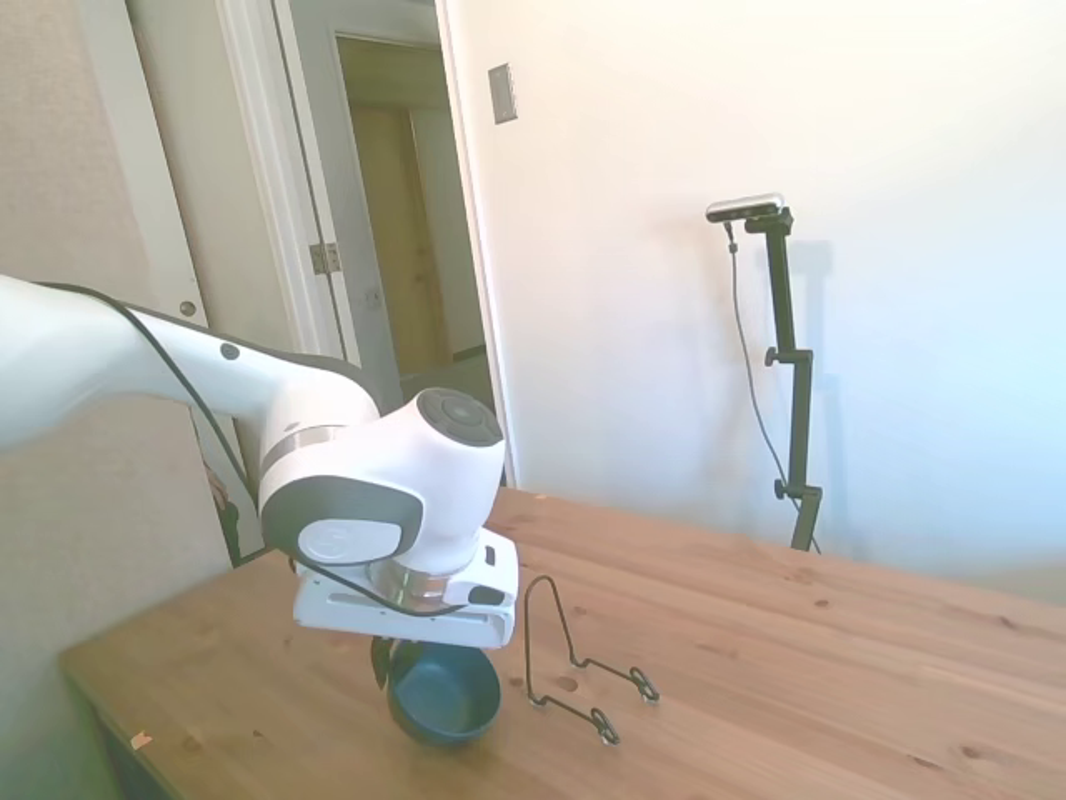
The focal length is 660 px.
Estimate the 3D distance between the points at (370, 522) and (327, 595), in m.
0.159
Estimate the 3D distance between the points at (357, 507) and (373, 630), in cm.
20.6
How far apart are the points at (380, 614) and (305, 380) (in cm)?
22.0
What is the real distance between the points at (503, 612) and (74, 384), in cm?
36.8
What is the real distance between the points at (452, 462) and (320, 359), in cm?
16.0
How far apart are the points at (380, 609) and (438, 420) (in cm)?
21.5
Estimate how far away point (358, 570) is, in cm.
55.8
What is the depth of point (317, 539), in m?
0.447
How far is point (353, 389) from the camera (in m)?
0.528
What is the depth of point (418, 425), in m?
0.461
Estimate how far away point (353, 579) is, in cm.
55.5
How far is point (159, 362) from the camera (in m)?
0.456
